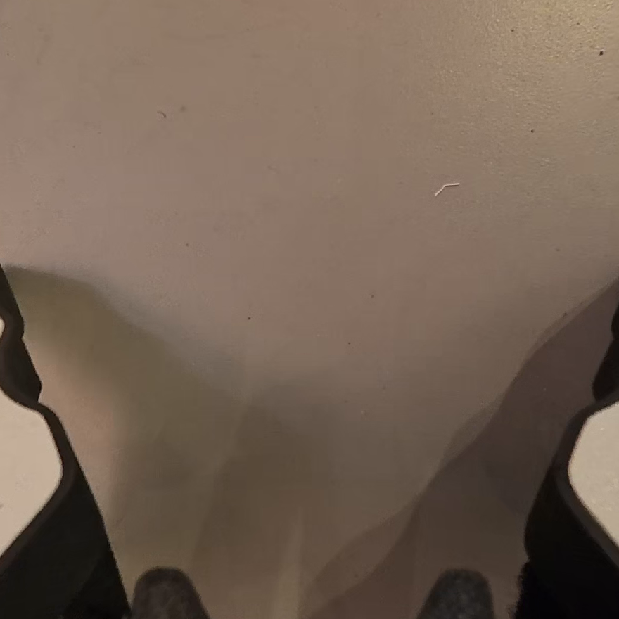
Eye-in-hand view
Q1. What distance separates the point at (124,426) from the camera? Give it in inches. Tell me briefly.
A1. Roughly 5 inches from the viewpoint.

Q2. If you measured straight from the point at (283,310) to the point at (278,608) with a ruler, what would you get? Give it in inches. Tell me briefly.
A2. Approximately 3 inches.

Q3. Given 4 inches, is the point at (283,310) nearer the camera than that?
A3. No

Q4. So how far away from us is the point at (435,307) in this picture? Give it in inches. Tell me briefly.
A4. Roughly 5 inches.

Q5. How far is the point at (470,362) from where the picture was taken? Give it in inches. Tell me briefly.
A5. Around 5 inches.

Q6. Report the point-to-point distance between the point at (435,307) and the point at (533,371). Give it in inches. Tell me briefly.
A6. I'd say 1 inch.

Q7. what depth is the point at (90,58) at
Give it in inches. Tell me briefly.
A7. Its depth is about 5 inches.

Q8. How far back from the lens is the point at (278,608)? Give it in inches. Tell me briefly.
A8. I'd estimate 5 inches.

